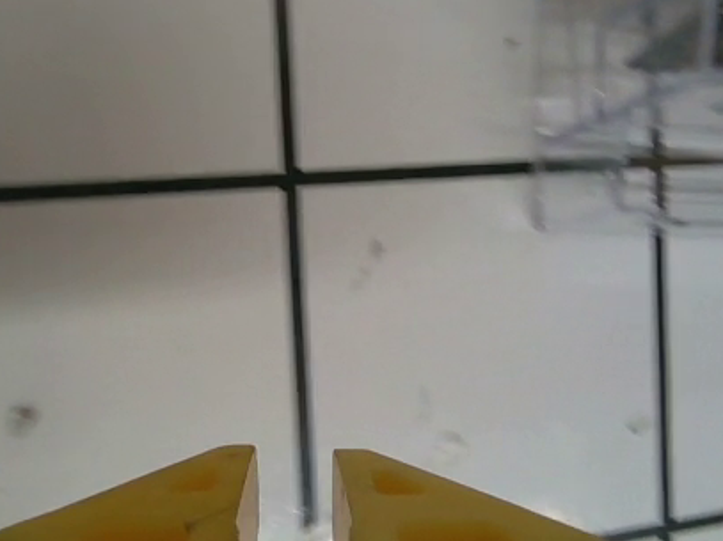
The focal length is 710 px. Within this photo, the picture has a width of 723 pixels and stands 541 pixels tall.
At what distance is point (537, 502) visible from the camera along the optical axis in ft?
0.62

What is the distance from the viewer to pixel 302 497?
0.17 meters

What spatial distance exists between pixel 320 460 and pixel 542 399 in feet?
0.20

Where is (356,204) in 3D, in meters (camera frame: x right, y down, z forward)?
(-0.002, -0.016, 0.167)

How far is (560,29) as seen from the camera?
0.18 m

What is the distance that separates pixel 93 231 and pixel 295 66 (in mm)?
59

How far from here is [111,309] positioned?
0.15 meters

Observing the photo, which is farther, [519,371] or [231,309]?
[519,371]

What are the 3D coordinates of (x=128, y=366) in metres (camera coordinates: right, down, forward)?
(-0.052, 0.021, 0.154)

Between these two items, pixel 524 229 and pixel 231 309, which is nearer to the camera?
pixel 231 309

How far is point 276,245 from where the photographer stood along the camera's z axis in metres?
0.16

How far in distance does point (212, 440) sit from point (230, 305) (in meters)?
0.03

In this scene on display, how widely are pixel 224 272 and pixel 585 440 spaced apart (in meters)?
0.10

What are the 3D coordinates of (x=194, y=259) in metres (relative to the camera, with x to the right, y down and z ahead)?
(-0.038, -0.002, 0.156)

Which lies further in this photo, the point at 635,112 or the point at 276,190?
the point at 635,112

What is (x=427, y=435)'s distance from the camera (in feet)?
0.59

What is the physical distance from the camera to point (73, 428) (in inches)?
5.95

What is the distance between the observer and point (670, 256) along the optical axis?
7.75 inches

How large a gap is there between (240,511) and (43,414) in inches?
3.72

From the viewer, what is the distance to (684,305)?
20.0 cm
